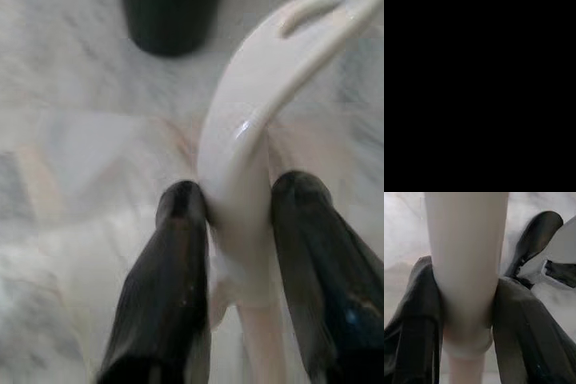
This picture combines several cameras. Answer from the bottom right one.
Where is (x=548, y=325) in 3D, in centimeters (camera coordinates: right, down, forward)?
(1.6, 0.9, 7.0)

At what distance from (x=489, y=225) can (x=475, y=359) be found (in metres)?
0.068

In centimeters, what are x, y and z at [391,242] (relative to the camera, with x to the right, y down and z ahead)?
(-19.9, -10.3, 59.8)

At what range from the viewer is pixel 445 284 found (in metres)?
0.083

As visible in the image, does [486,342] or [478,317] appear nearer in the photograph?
[478,317]

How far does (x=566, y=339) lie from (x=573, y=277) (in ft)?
1.178

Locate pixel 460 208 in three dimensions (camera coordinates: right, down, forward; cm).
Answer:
(-0.4, -1.8, 6.2)

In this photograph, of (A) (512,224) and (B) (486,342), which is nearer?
(B) (486,342)

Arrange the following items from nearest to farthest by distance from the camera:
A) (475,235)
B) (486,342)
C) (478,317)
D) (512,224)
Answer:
(475,235) < (478,317) < (486,342) < (512,224)

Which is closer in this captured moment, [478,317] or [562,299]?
[478,317]

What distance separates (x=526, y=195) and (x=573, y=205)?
105mm

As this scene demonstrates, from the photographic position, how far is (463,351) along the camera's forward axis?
0.106 metres

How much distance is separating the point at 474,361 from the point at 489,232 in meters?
0.068

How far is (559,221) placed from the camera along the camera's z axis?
613 mm

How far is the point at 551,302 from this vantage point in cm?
66.7

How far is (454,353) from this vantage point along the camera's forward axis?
0.357 ft

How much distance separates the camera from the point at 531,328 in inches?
2.60

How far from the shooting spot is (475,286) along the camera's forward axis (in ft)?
0.261

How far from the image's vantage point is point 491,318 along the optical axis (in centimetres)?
9.3

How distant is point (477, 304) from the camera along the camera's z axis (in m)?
0.085

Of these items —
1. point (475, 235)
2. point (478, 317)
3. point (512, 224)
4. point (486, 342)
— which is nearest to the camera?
point (475, 235)

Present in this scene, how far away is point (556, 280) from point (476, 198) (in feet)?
1.348
